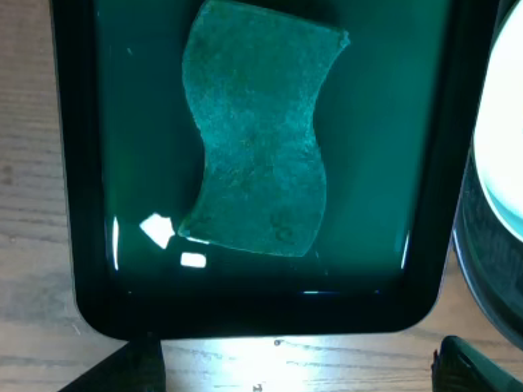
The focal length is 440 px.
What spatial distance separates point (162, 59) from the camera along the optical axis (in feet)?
0.705

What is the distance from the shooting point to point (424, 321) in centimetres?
28.4

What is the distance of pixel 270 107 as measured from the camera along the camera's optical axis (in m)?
0.201

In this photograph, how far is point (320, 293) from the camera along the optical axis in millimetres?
260

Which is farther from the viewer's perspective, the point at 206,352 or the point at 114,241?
the point at 206,352

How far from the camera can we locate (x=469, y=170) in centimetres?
24.6

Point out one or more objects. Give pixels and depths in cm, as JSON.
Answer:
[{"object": "wavy green sponge", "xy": [258, 144], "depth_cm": 20.5}]

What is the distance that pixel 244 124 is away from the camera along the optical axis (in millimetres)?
203

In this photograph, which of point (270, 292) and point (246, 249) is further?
point (270, 292)

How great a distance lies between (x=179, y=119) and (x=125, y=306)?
10.5 centimetres

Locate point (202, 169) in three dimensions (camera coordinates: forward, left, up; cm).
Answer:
(23.3, 3.0, 1.4)

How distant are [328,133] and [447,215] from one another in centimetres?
7.8

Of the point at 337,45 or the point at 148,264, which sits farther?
the point at 148,264

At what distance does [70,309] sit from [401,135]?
21.2 centimetres

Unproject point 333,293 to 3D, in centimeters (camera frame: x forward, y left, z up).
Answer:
(26.0, -4.4, -5.9)

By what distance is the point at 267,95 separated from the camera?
0.651 feet

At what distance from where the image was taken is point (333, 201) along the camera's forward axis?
245 mm
